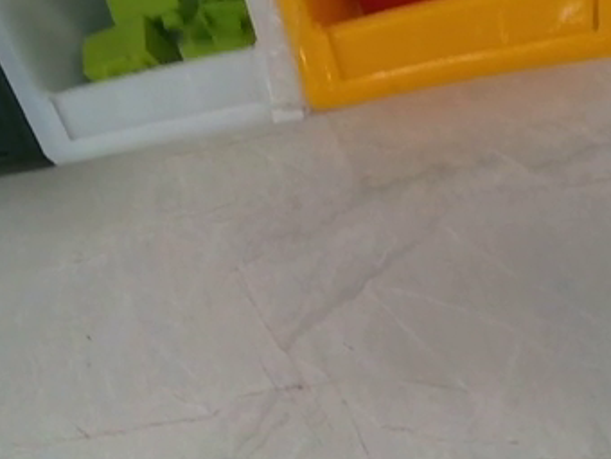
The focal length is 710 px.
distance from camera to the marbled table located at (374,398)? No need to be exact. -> 10 inches.
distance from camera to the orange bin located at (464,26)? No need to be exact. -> 9 inches.
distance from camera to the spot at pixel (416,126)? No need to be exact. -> 11 inches.
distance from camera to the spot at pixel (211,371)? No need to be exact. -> 11 inches.
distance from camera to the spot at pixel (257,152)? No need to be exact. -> 12 inches.
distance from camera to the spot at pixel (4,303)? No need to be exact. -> 13 inches.
